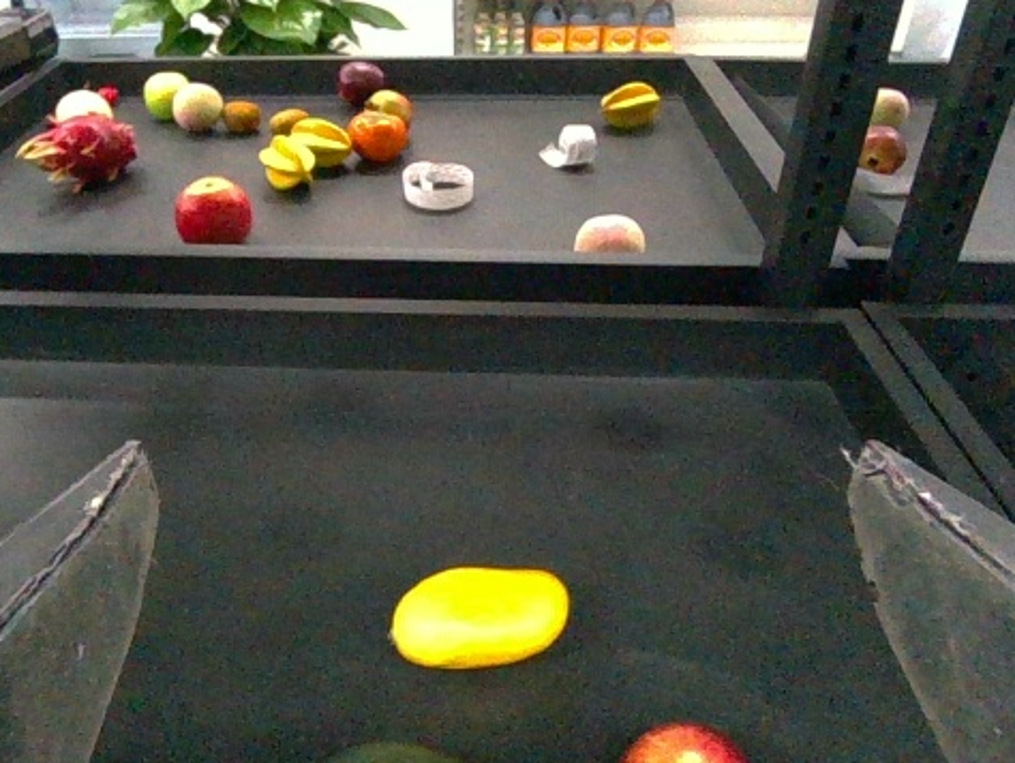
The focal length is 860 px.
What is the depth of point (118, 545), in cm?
8.9
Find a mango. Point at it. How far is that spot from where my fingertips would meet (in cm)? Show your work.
Where the fingertips would meet: at (481, 463), depth ≈ 10.0 cm
Mango: at (467, 616), depth ≈ 56.0 cm
Ahead = object depth - fingertip depth = 56.0 - 10.0 = 46.0 cm
Right of the fingertips ≈ 2.7 cm
Down from the fingertips ≈ 20.5 cm
Straight-line distance = √(ahead² + right² + down²) = √(46.0² + 2.7² + 20.5²) = 50.4 cm
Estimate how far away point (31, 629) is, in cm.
7.4
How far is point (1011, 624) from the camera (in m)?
0.074
